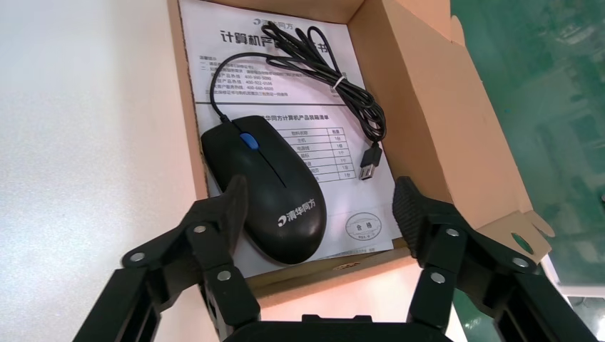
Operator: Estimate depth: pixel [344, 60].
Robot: 29.6 centimetres.
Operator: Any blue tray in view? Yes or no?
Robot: No.
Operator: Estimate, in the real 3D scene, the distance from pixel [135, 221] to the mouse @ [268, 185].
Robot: 8.8 centimetres.
